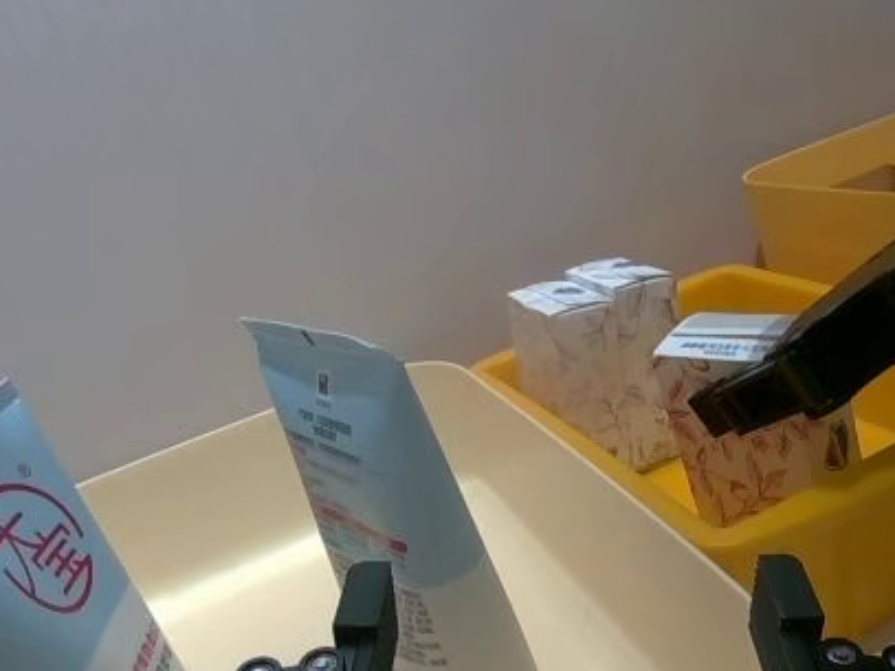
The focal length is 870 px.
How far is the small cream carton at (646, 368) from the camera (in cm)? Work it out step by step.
Physical size ≈ 10.6 cm
Edge pixels: (615, 258), (672, 455)
Apparent size = √((672 − 615)² + (455 − 258)²) = 205 px
Depth = focal length × physical size ÷ apparent size = 870 × 10.6 ÷ 205 = 45.0 cm
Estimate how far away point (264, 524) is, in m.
0.472
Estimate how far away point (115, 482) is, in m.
0.440
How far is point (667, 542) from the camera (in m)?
0.269
